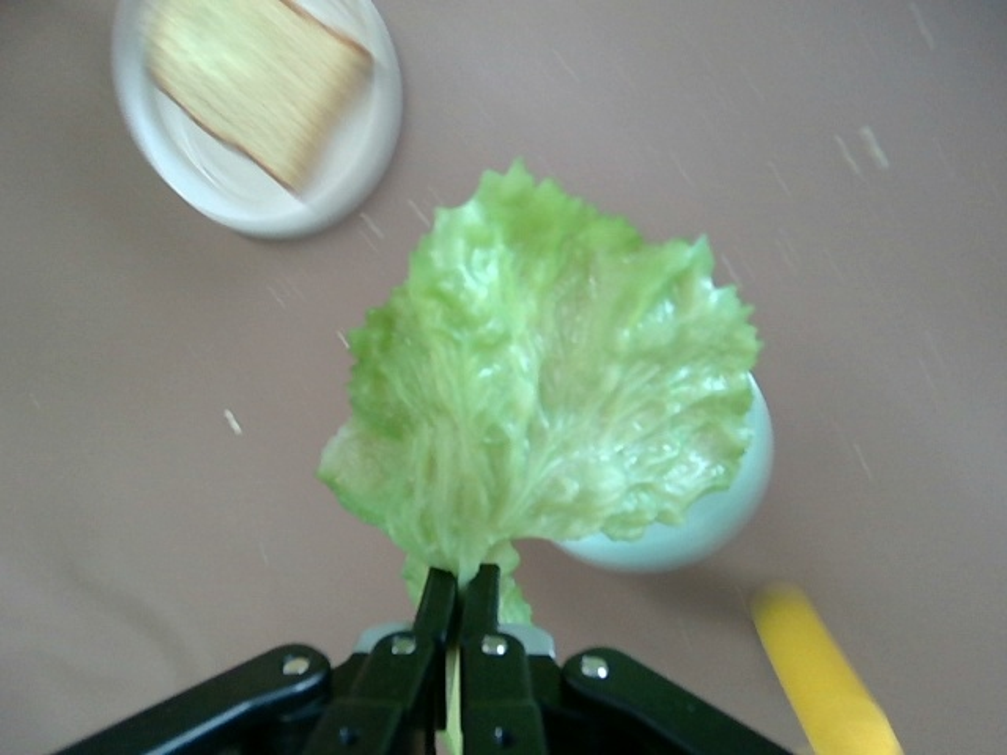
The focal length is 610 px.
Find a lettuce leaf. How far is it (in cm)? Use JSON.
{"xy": [543, 419], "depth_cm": 14.0}
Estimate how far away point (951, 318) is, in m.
0.43
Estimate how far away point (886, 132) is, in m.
0.41
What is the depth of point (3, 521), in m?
0.56
